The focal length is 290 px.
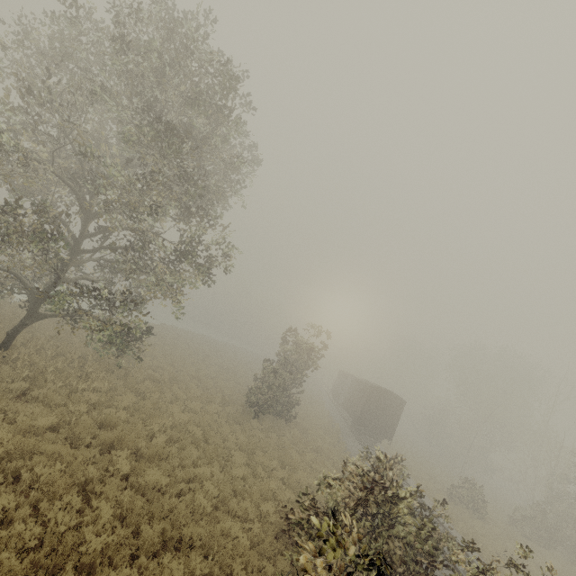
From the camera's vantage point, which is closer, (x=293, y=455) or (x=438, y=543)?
(x=438, y=543)

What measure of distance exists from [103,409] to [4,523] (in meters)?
5.36

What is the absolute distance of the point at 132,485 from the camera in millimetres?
8062

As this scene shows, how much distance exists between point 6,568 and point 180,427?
304 inches

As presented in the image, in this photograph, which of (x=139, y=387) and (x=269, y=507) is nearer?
(x=269, y=507)

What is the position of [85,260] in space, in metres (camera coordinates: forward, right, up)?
(12.74, -8.94, 1.21)

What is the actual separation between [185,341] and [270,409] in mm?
20265

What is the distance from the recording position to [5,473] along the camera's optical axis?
662 cm

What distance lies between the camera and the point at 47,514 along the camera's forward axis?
560cm

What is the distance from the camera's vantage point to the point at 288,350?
20.9m

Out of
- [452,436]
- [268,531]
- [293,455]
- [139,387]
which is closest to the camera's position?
[268,531]

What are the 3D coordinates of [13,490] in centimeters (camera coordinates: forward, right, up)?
(639, -610, -449)

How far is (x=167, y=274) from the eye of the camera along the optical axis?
12.2 m

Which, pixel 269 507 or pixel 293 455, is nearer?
pixel 269 507

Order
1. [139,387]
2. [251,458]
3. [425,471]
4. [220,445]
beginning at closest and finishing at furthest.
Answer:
[220,445]
[251,458]
[139,387]
[425,471]

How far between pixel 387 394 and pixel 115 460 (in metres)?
22.8

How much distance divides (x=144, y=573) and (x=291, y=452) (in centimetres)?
1098

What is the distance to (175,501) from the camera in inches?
311

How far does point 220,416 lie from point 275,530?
7.96 metres

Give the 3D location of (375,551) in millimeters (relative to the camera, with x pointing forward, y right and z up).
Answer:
(5965, 1817, -5452)
